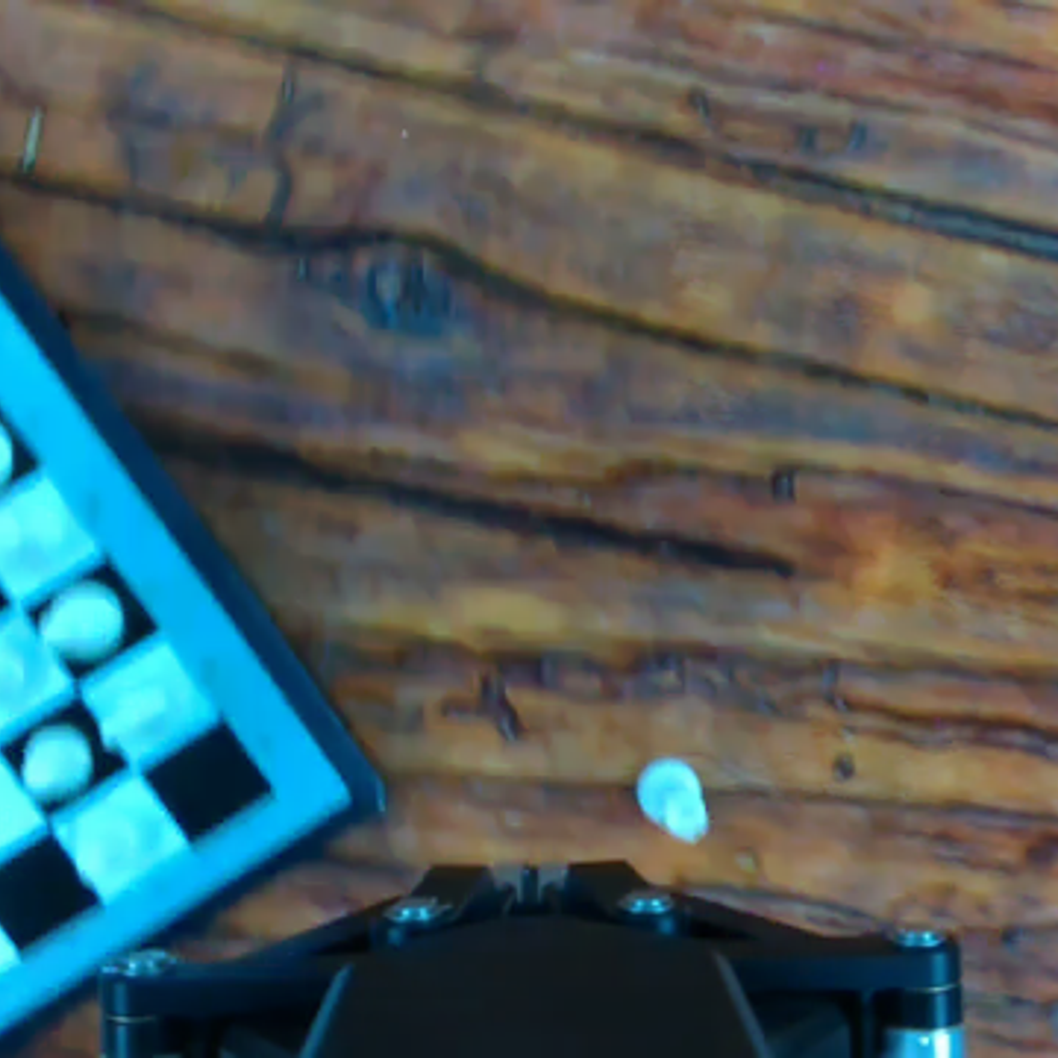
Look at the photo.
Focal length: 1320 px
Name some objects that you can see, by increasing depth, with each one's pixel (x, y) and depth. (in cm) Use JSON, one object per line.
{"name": "white chess piece", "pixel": [86, 621], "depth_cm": 29.5}
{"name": "white chess piece", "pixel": [57, 765], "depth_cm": 29.6}
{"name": "white chess piece", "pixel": [145, 715], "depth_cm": 29.7}
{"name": "white chess piece", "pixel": [107, 844], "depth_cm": 29.8}
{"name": "white chess piece", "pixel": [668, 792], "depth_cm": 32.1}

